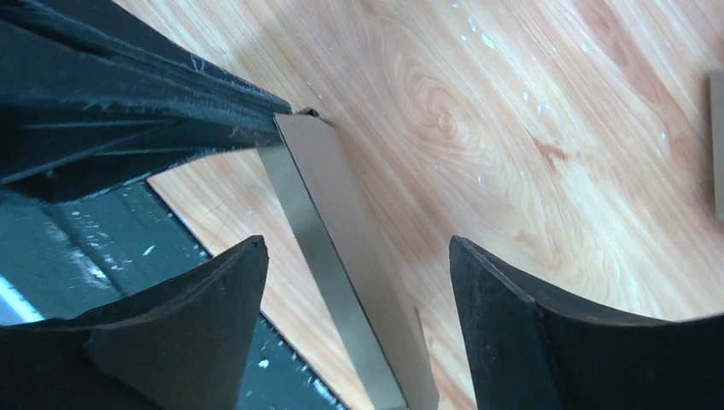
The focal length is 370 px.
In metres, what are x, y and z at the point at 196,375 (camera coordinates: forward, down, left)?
(0.087, 0.041, 0.038)

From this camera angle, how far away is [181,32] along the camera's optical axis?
21.4 centimetres

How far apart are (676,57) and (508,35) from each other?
9.3 centimetres

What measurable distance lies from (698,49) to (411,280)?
0.206 m

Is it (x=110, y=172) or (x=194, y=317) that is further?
(x=110, y=172)

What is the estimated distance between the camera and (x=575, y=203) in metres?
0.218

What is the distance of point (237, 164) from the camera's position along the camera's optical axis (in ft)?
0.739

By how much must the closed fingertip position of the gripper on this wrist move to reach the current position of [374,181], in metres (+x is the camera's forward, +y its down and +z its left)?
(0.073, -0.031, -0.016)

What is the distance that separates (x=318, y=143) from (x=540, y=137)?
0.144 metres

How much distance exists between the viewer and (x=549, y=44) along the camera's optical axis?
0.204m

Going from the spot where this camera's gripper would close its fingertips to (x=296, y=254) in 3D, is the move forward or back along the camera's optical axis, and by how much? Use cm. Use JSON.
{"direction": "forward", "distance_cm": 8.3}

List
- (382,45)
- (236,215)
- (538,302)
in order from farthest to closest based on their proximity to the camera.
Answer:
1. (236,215)
2. (382,45)
3. (538,302)

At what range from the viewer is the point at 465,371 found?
23.9cm

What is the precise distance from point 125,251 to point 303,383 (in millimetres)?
146

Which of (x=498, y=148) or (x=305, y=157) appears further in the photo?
(x=498, y=148)

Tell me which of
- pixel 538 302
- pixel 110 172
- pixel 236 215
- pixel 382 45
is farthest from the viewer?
pixel 236 215

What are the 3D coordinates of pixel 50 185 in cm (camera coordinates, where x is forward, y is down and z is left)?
(11.3, -0.5, 9.6)

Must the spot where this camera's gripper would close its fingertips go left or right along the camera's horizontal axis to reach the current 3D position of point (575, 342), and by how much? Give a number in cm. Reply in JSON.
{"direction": "right", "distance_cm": 4.2}

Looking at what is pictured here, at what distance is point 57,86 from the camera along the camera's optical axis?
0.245 feet

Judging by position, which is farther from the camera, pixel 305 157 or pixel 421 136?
pixel 421 136

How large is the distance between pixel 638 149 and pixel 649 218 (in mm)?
42

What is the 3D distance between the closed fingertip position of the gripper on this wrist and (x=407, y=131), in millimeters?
97

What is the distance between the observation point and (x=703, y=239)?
21.7 centimetres

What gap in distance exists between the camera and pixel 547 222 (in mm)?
221

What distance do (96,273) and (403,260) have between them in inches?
7.88

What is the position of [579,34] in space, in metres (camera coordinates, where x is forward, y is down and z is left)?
(0.203, -0.094, -0.124)

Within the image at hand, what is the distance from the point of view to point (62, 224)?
23.3 centimetres
